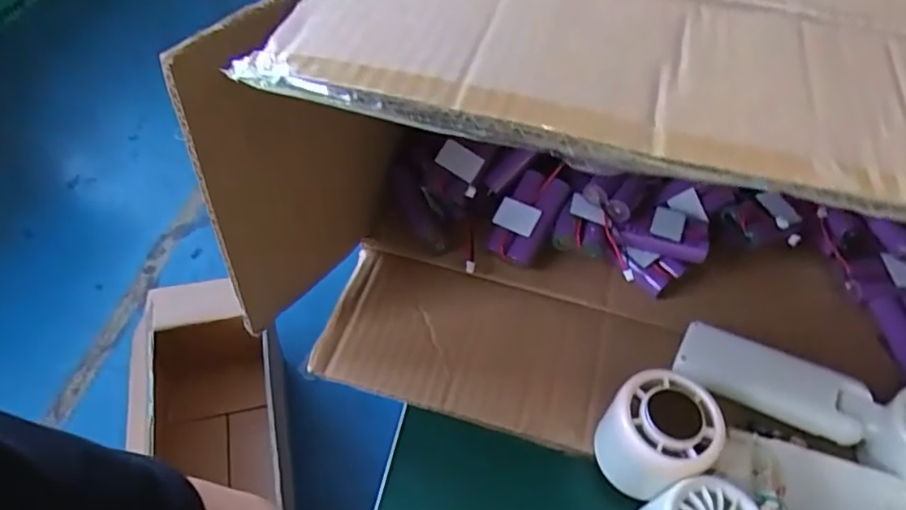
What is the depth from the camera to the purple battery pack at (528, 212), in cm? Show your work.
Edges: (545, 175), (502, 257)
Real size across the view ≈ 6.5 cm
Apparent size = √((545 − 502)² + (257 − 175)²) = 93 px
Focal length ≈ 620 px
Depth = focal length × real size ÷ apparent size = 620 × 6.5 ÷ 93 = 43.3 cm
